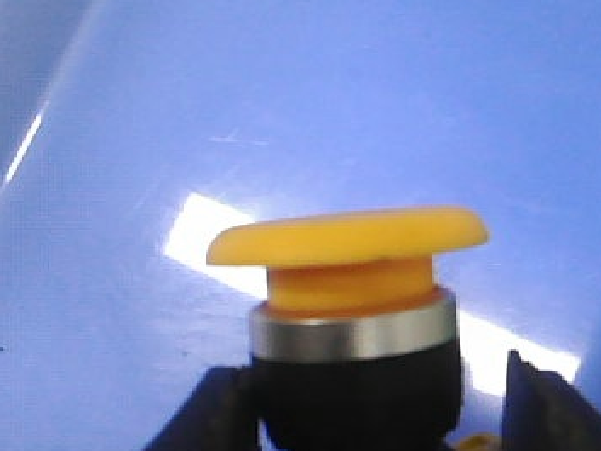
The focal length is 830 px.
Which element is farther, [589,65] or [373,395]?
[589,65]

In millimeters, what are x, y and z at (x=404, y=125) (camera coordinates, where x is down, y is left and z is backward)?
(-29, -30, -237)

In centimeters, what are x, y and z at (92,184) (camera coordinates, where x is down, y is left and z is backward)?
(-1.1, 5.8, -24.3)

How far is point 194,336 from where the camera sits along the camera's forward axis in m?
0.234

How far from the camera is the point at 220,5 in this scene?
247 mm

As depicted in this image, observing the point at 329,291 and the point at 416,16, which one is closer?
the point at 329,291

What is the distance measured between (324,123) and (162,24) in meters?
0.055

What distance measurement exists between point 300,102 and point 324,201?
0.030 meters

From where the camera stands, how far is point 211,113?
243 millimetres

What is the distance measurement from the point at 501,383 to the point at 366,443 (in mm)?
125

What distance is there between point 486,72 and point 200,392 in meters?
0.155

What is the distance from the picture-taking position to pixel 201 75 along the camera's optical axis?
0.803 ft

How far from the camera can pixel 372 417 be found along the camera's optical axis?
10.8cm

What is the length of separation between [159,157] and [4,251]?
1.94 inches

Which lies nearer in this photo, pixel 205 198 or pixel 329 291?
pixel 329 291

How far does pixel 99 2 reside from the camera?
24.7 centimetres

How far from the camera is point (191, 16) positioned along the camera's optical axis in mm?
247

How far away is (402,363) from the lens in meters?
0.109

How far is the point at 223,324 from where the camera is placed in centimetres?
23.3

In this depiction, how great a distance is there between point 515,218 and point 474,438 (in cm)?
6.5

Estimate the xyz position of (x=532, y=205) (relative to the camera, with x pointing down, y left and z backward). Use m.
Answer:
(-0.006, -0.065, -0.230)
